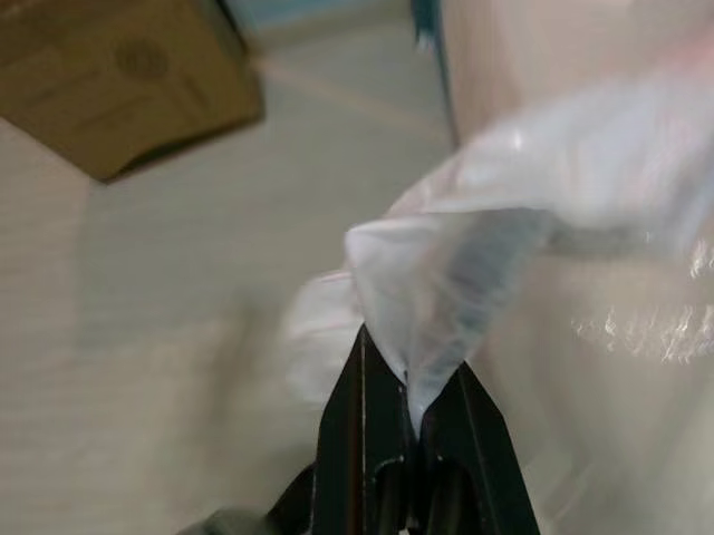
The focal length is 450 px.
(1) What is the distance between the camera and the spot at pixel (222, 101)? Roughly is fine. Reply in plain English.
Solution: It's roughly 92 cm from the lens.
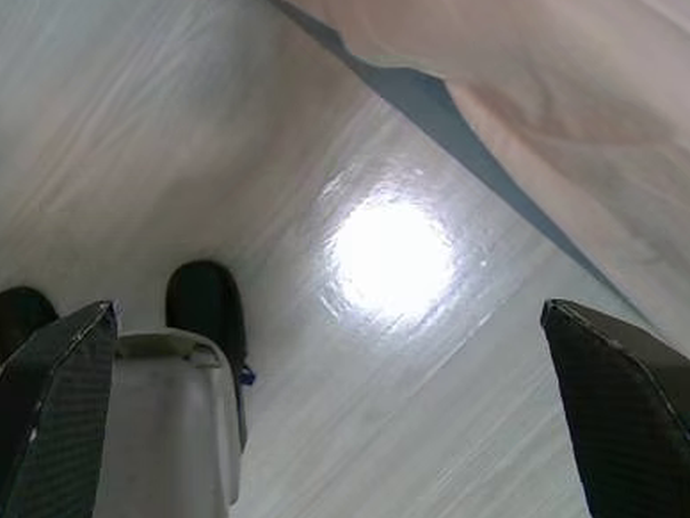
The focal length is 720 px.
(2) What is the distance between the camera and the hanging bedsheet at (552, 45)? Roughly is fine. Reply in plain English.
Solution: It's roughly 21 cm from the lens.
